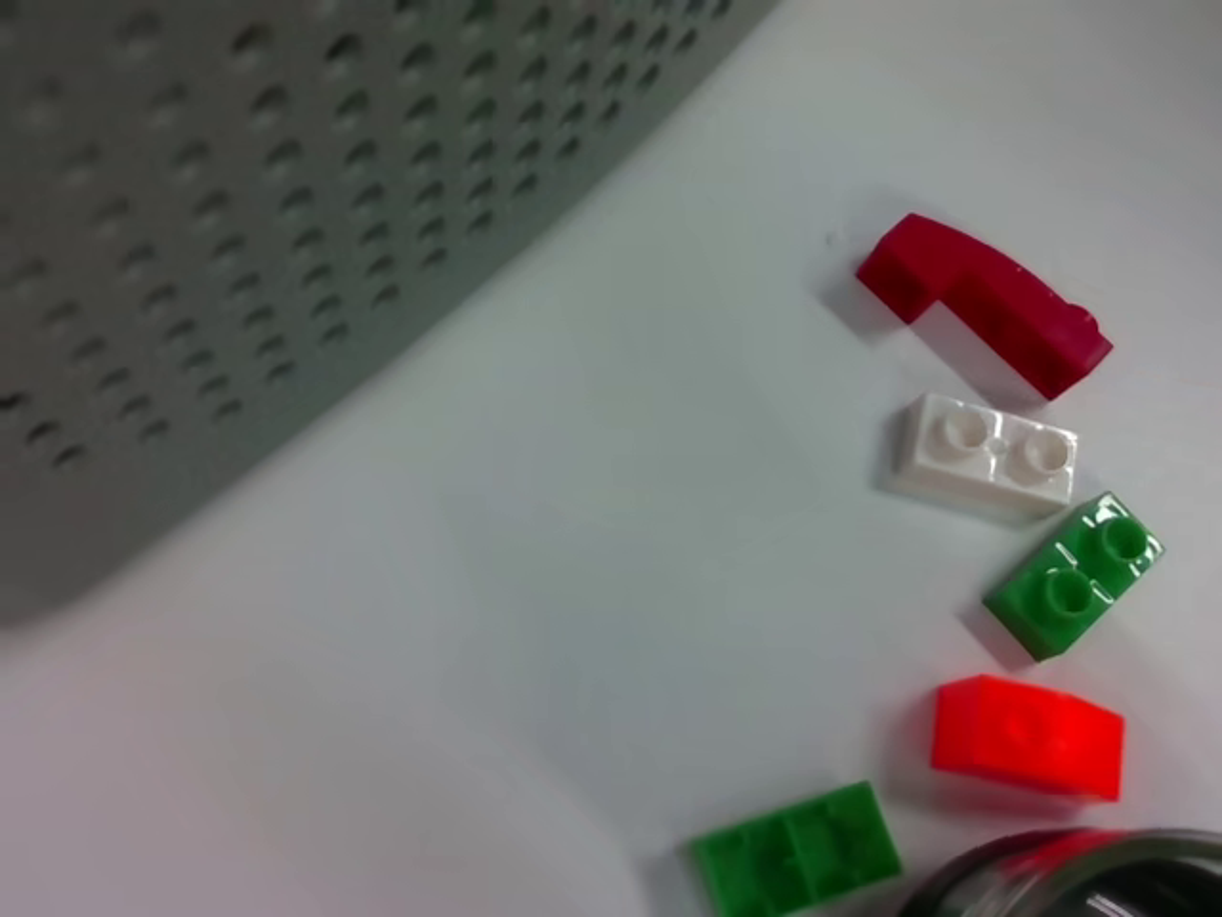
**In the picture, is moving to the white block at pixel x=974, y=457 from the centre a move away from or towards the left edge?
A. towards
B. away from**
B

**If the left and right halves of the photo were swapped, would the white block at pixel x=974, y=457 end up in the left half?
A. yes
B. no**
A

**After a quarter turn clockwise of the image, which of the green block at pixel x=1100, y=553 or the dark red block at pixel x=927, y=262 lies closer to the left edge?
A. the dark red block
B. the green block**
B

